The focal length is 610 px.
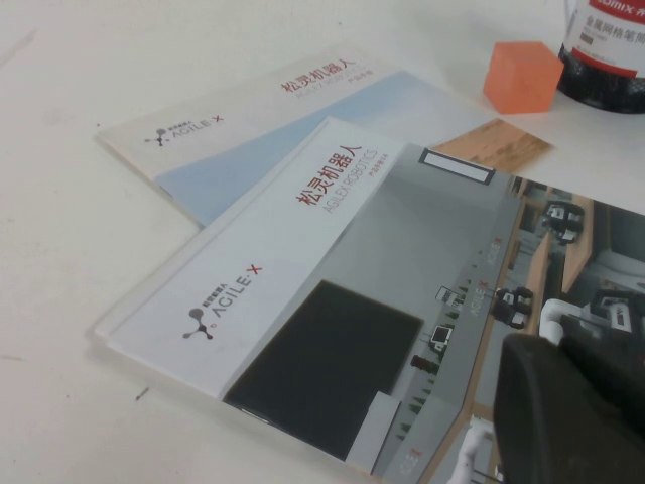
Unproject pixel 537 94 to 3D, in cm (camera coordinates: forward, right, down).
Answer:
(41.2, 14.2, -10.3)

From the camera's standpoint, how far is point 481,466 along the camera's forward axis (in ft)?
0.72

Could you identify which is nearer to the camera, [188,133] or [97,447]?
[97,447]

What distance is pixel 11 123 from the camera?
37.2 cm

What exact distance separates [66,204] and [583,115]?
333mm

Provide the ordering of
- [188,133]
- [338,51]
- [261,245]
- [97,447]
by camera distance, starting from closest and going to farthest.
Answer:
[97,447] < [261,245] < [188,133] < [338,51]

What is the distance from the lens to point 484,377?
241mm

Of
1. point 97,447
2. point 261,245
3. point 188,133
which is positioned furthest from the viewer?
point 188,133

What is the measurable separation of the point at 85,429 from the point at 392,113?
0.27 metres

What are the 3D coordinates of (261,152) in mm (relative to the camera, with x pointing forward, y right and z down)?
(364, -38, -57)

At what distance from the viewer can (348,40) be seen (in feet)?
1.60

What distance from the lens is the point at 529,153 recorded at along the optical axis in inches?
14.96

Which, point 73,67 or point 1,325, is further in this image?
point 73,67

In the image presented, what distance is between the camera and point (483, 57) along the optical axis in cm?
47.8

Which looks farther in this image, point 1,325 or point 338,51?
point 338,51

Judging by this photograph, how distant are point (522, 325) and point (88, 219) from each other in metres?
0.22

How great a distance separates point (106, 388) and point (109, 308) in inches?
1.62

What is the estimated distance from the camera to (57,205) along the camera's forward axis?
0.32m

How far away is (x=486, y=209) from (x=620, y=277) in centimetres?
7.2

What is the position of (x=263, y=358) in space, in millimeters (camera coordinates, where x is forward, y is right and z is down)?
(251, -25, 45)

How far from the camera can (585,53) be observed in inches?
16.49

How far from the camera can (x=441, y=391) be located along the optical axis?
23.9cm

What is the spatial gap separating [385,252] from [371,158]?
0.273 ft
